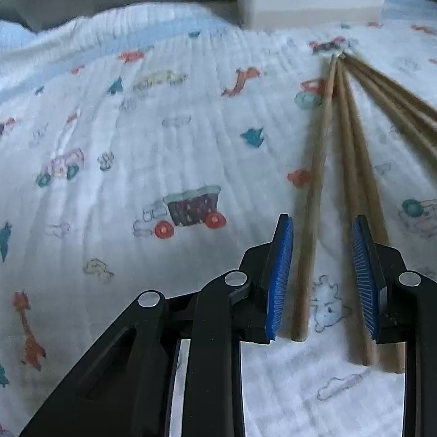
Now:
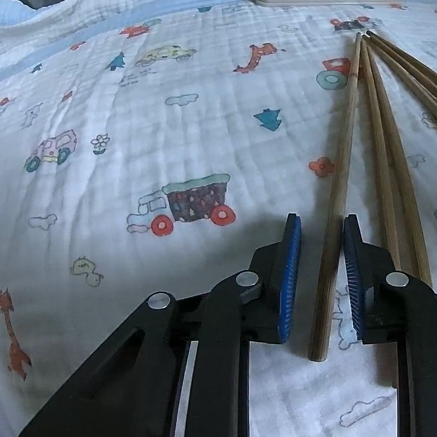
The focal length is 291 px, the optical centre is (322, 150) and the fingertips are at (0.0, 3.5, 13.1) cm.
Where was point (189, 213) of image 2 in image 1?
[187, 219]
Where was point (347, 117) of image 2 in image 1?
[322, 133]
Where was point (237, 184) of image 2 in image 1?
[226, 194]
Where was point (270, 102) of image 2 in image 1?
[254, 122]
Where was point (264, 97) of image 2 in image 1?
[248, 118]
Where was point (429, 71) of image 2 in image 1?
[398, 87]
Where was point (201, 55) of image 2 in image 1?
[192, 79]
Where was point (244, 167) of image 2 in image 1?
[232, 179]
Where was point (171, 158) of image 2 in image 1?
[169, 173]
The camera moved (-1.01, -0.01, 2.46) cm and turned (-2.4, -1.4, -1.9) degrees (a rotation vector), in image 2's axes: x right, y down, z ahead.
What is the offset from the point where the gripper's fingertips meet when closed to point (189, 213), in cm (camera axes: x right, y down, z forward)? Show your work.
In image 1: (187, 219)
Lens distortion: too large to triangulate
Estimated depth: about 12.3 cm
Right of the camera: about -6.2 cm
Down from the camera: about 2.9 cm
Offset = (right, down, depth) - fingertips = (-6.2, 2.9, 12.3) - (0.0, 3.5, 13.1) = (-6.2, -0.6, -0.8) cm
Between the fingers? no
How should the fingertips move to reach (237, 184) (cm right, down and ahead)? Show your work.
In image 1: (226, 194)
Lens distortion: small
Without the rotation = (226, 194) rotated by (2.4, 1.4, 1.9) degrees = (233, 178)
Shift in y = 178 - 184 = -6 px, too small to triangulate
Estimated depth: about 13.7 cm
Right of the camera = (x - centre x) * depth / focal length = (237 - 322) * 13.7 / 291 = -4.0 cm
Down from the camera = (y - centre y) * depth / focal length = (184 - 150) * 13.7 / 291 = 1.6 cm
Offset = (right, down, depth) - fingertips = (-4.0, 1.6, 13.7) - (0.0, 3.5, 13.1) = (-4.0, -1.9, 0.6) cm
Between the fingers? maybe
